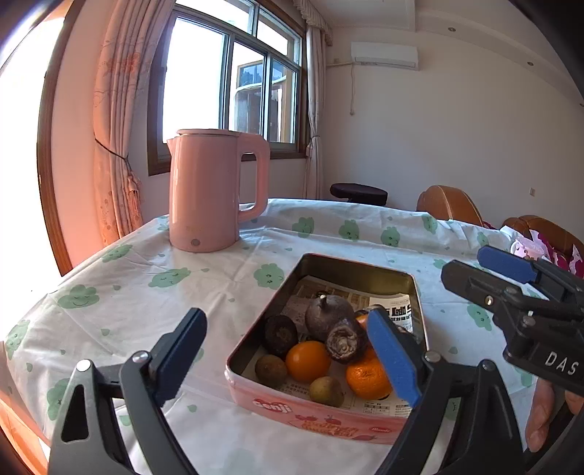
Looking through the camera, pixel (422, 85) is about 1.621 meters away.
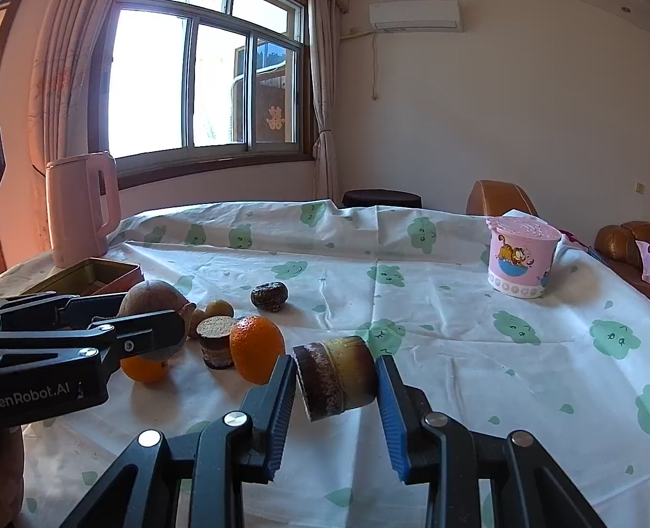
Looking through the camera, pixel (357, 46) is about 2.147 meters away.
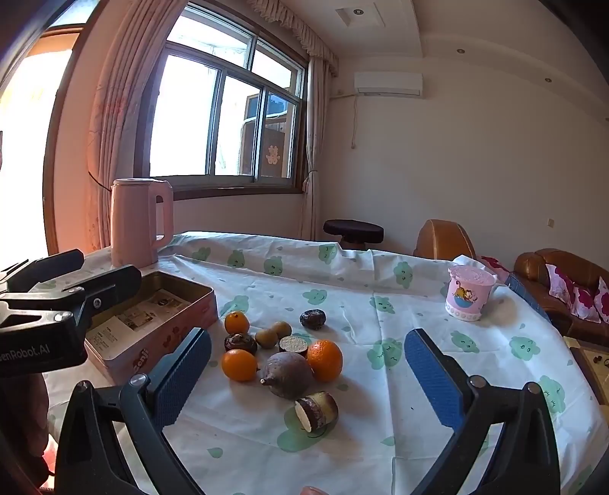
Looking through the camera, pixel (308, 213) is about 2.484 meters away.
